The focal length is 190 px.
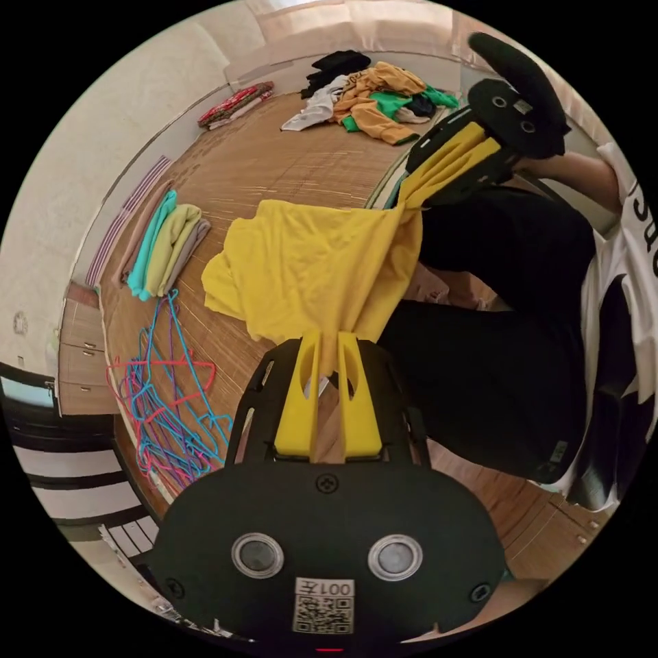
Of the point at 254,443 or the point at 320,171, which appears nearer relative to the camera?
the point at 254,443

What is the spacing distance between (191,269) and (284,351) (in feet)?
1.495

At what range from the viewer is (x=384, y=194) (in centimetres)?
25.7

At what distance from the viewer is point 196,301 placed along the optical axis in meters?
0.355

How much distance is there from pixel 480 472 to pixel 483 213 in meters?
1.001

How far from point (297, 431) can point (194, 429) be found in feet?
1.257

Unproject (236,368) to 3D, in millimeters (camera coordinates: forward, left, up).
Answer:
(298, 160, -58)

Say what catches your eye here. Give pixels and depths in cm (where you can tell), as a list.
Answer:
- yellow short sleeve [309,266]
- straw mat [288,164]: 38.2 cm

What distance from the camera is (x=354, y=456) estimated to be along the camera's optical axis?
6.0cm

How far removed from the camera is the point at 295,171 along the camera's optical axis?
14.36 inches

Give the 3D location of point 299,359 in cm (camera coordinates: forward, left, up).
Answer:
(9.8, 1.7, -1.3)

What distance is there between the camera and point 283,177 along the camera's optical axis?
0.369 m

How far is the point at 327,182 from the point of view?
0.323 metres

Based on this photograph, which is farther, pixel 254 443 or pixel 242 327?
pixel 242 327

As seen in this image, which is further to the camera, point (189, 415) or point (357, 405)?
point (189, 415)

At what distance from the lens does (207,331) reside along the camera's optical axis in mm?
330

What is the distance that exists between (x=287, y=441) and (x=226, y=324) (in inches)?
12.37

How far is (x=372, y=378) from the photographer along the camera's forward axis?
8.8cm
